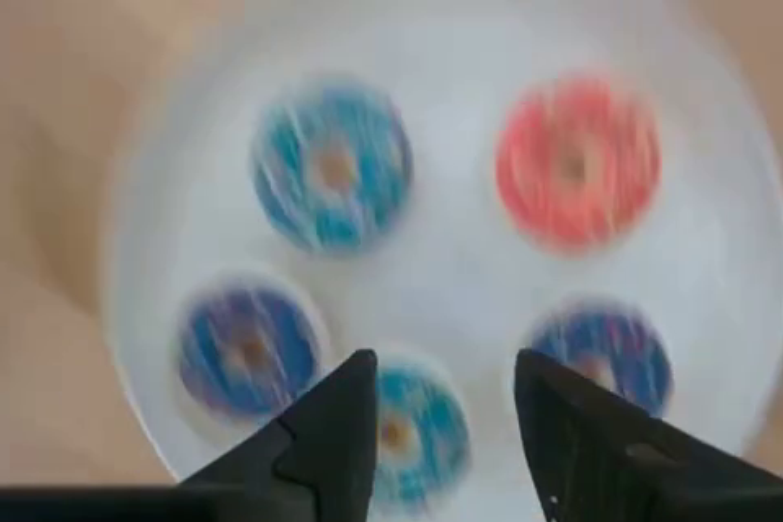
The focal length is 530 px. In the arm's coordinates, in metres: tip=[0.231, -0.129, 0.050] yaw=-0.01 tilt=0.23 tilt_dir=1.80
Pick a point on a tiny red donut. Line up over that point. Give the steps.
Tiny red donut: pixel (576, 155)
Spot straight below the gripper: (445, 332)
Error right in the picture ≈ 0.035 m
Error up in the picture ≈ 0.051 m
Picture right, in the arm's axes = (cos(yaw), sin(yaw)) = (cos(-0.01), sin(-0.01)) = (1.000, -0.010)
Picture up, in the arm's axes = (-sin(yaw), cos(yaw)) = (0.010, 1.000)
Move = error right · picture right + error up · picture up = 0.035 · (1.000, -0.010) + 0.051 · (0.010, 1.000) = (0.036, 0.051) m
Goal = tip + move = (0.231, -0.129) + (0.036, 0.051) = (0.267, -0.078) m
Length of the move = √(0.036² + 0.051²) = 0.062 m
Already lined up (within 0.02 m)? 0.062 ≥ 0.02, so no
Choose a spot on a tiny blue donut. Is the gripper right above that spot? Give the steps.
Tiny blue donut: pixel (330, 147)
Spot straight below the gripper: (445, 332)
Error right in the picture ≈ -0.033 m
Error up in the picture ≈ 0.053 m
Picture right, in the arm's axes = (cos(yaw), sin(yaw)) = (cos(-0.01), sin(-0.01)) = (1.000, -0.010)
Picture up, in the arm's axes = (-sin(yaw), cos(yaw)) = (0.010, 1.000)
Move = error right · picture right + error up · picture up = -0.033 · (1.000, -0.010) + 0.053 · (0.010, 1.000) = (-0.032, 0.053) m
Goal = tip + move = (0.231, -0.129) + (-0.032, 0.053) = (0.199, -0.076) m
Length of the move = √((-0.032)² + 0.053²) = 0.062 m
Lined up (within 0.02 m)? 0.062 ≥ 0.02, so no
